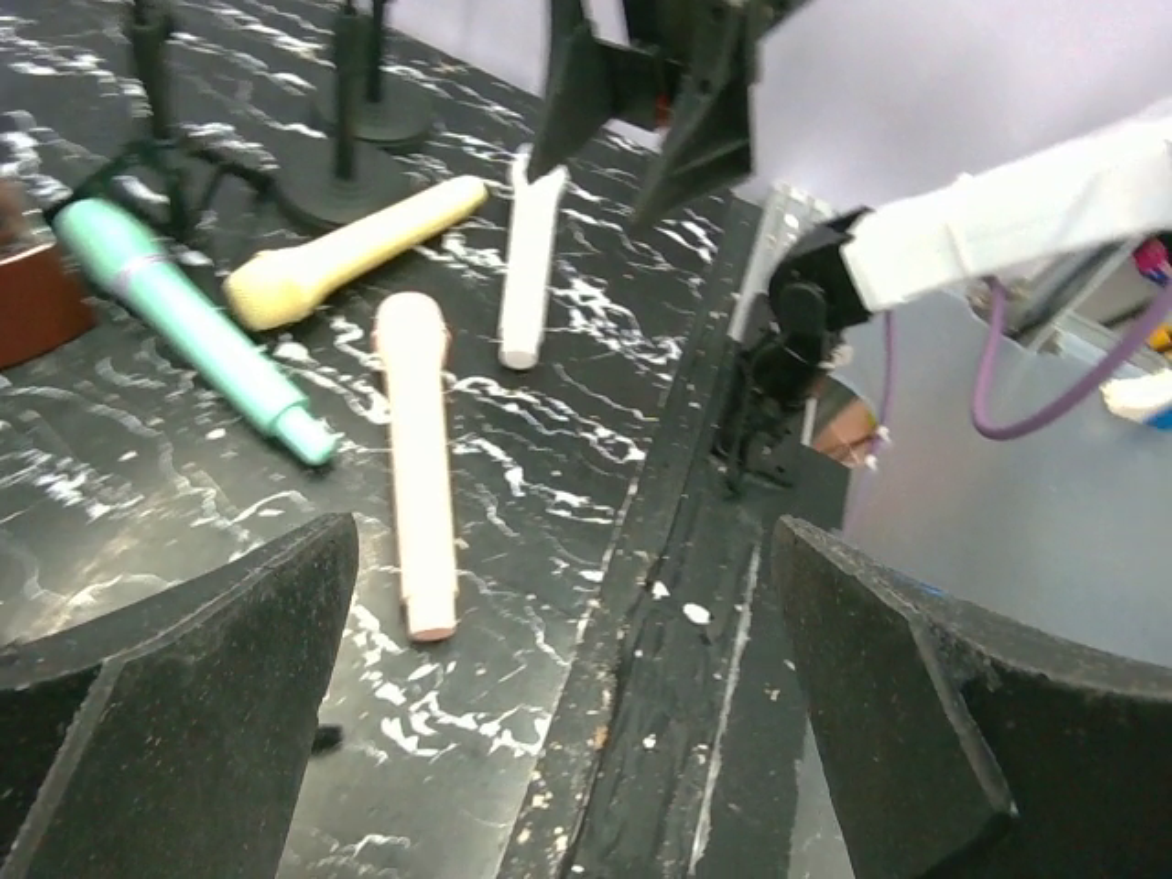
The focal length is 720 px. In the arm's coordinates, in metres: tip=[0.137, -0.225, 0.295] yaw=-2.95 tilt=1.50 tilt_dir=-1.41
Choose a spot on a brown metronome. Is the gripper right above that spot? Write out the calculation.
Brown metronome: pixel (46, 312)
Where the gripper would land: (412, 782)
Gap right in the image ≈ -0.252 m
Gap up in the image ≈ 0.239 m
Image right, in the arm's axes = (cos(yaw), sin(yaw)) = (cos(-2.95), sin(-2.95)) = (-0.982, -0.190)
Image up, in the arm's axes = (-sin(yaw), cos(yaw)) = (0.190, -0.982)
Move = gap right × image right + gap up × image up = -0.252 × (-0.982, -0.190) + 0.239 × (0.190, -0.982) = (0.293, -0.187) m
Goal = tip + move = (0.137, -0.225) + (0.293, -0.187) = (0.430, -0.412) m
Distance to move = √(0.293² + (-0.187)²) = 0.348 m
Lined up (within 0.02 m)? 0.348 ≥ 0.02, so no
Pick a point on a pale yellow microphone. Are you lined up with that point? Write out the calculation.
Pale yellow microphone: pixel (275, 292)
Where the gripper would land: (412, 782)
Gap right in the image ≈ -0.129 m
Gap up in the image ≈ 0.278 m
Image right, in the arm's axes = (cos(yaw), sin(yaw)) = (cos(-2.95), sin(-2.95)) = (-0.982, -0.190)
Image up, in the arm's axes = (-sin(yaw), cos(yaw)) = (0.190, -0.982)
Move = gap right × image right + gap up × image up = -0.129 × (-0.982, -0.190) + 0.278 × (0.190, -0.982) = (0.179, -0.248) m
Goal = tip + move = (0.137, -0.225) + (0.179, -0.248) = (0.316, -0.473) m
Distance to move = √(0.179² + (-0.248)²) = 0.306 m
Lined up (within 0.02 m)? 0.306 ≥ 0.02, so no
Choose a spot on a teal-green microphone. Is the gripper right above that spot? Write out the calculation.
Teal-green microphone: pixel (116, 248)
Where the gripper would land: (412, 782)
Gap right in the image ≈ -0.228 m
Gap up in the image ≈ 0.290 m
Image right, in the arm's axes = (cos(yaw), sin(yaw)) = (cos(-2.95), sin(-2.95)) = (-0.982, -0.190)
Image up, in the arm's axes = (-sin(yaw), cos(yaw)) = (0.190, -0.982)
Move = gap right × image right + gap up × image up = -0.228 × (-0.982, -0.190) + 0.290 × (0.190, -0.982) = (0.279, -0.241) m
Goal = tip + move = (0.137, -0.225) + (0.279, -0.241) = (0.416, -0.466) m
Distance to move = √(0.279² + (-0.241)²) = 0.369 m
Lined up (within 0.02 m)? 0.369 ≥ 0.02, so no
